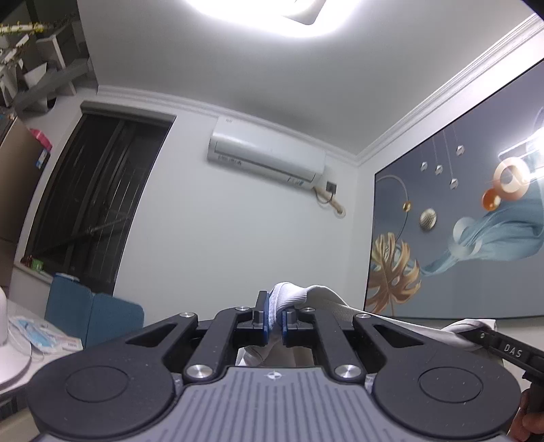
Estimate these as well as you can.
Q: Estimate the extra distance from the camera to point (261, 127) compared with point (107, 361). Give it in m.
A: 1.65
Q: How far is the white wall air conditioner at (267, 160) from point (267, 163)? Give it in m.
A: 0.03
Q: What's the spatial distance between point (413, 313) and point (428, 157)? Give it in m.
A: 0.88
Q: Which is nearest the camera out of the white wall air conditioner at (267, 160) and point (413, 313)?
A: point (413, 313)
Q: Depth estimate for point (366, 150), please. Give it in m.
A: 1.94
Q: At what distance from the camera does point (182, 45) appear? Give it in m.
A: 1.21
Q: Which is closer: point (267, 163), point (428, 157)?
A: point (428, 157)
